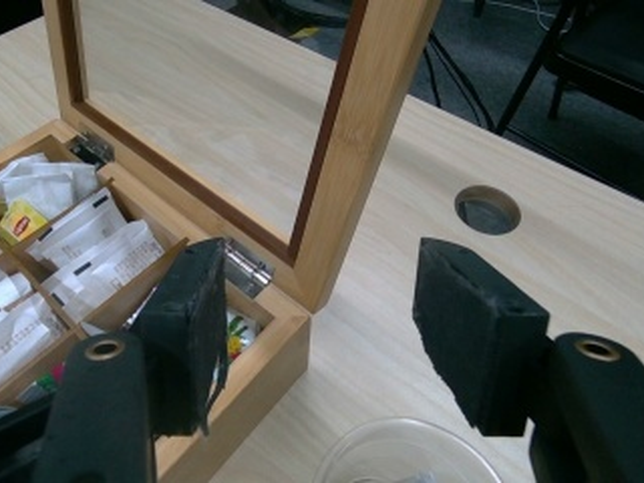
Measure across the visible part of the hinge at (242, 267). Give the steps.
Physical size ~ 1.8 cm
Endpoints: (232, 282), (252, 254)
Apparent size = sqrt((252 - 232)**2 + (282 - 254)**2) = 34 px
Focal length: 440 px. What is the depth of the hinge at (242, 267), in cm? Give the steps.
Distance = focal length * physical size / apparent size = 440 * 1.8 / 34 = 23.3 cm
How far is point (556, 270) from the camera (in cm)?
30.8
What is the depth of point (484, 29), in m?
1.619
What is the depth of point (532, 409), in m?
0.072
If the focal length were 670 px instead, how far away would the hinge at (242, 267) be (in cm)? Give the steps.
Distance = focal length * physical size / apparent size = 670 * 1.8 / 34 = 35.5 cm
